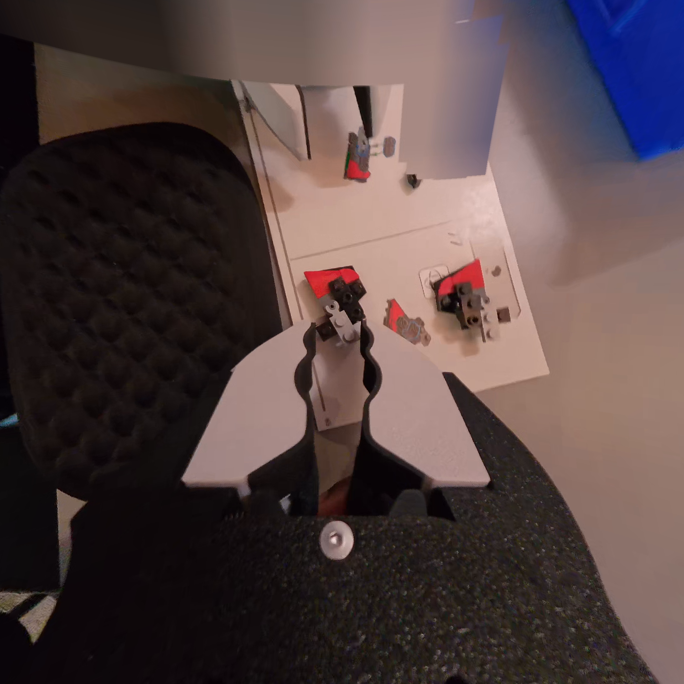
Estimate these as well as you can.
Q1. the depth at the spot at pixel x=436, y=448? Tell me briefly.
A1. Roughly 0.070 m from the viewpoint.

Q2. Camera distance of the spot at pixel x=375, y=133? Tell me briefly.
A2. About 0.136 m.

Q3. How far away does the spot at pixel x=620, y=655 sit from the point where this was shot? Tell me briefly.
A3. Estimated at 0.041 m.

